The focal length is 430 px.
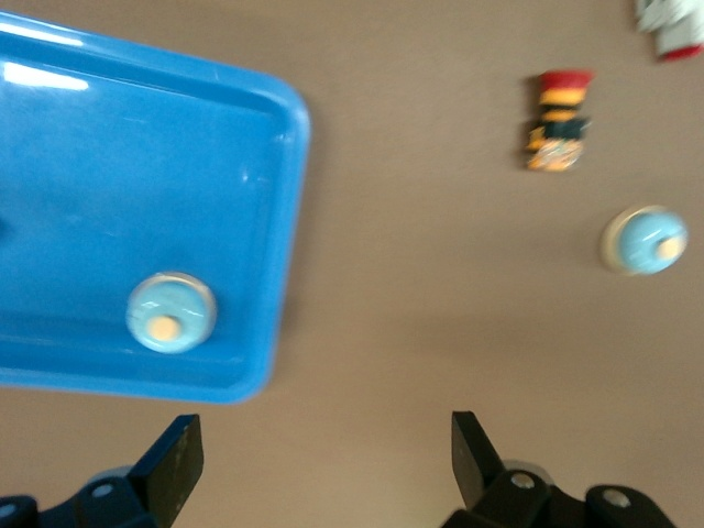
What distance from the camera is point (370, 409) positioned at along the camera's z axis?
41.5cm

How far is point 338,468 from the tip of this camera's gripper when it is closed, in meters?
0.300

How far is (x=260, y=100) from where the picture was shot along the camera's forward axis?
0.310 meters

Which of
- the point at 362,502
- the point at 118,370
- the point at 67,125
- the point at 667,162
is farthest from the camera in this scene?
the point at 362,502

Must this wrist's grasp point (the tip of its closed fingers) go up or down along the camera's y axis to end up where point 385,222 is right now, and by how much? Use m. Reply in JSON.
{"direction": "up", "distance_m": 0.097}

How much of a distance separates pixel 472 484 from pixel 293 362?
0.282 metres

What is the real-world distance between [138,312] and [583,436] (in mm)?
467

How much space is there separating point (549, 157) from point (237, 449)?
0.383m

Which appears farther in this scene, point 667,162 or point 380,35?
point 667,162

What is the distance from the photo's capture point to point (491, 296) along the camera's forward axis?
40.4 centimetres

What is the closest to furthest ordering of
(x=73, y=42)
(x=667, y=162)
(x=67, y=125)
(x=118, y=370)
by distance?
1. (x=73, y=42)
2. (x=67, y=125)
3. (x=118, y=370)
4. (x=667, y=162)

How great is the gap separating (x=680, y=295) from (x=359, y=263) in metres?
0.344

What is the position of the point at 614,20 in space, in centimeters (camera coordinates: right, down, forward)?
(21.9, -20.7, 35.5)

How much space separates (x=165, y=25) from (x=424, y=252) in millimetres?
268

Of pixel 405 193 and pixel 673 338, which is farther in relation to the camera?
pixel 673 338

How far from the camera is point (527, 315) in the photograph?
0.416 meters

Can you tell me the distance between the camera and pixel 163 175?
329mm

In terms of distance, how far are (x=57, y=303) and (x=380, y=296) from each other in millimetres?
267

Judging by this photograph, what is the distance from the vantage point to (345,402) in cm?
40.8

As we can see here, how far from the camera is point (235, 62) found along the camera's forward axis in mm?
318

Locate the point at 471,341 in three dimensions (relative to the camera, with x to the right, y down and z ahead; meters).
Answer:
(0.113, 0.074, 0.413)

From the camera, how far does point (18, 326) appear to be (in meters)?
0.342

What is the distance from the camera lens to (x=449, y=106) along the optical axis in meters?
0.351

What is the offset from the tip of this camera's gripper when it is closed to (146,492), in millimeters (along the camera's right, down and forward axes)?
(-44, 1, -52)

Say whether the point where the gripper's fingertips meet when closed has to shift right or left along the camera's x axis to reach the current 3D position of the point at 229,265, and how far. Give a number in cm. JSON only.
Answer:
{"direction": "left", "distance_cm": 9.3}

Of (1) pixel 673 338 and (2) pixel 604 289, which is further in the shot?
(1) pixel 673 338

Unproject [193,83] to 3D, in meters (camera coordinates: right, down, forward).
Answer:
(-0.114, -0.129, 0.299)
